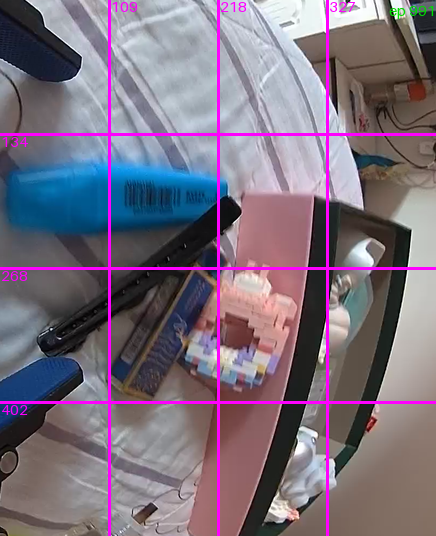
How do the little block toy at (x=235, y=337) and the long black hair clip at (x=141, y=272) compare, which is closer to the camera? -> the long black hair clip
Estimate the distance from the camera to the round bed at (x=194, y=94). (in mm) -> 143 millimetres
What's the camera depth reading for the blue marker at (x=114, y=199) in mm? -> 108 millimetres
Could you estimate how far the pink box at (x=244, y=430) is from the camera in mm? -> 187 millimetres
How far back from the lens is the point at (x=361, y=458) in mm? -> 1288 millimetres
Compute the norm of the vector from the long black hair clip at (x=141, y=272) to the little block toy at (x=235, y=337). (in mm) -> 59 millimetres
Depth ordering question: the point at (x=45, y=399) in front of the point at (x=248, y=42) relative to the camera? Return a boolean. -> true
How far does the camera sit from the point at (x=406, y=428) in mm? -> 1166 millimetres
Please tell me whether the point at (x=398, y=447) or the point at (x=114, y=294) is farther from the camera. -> the point at (x=398, y=447)
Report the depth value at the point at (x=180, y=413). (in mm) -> 179 millimetres
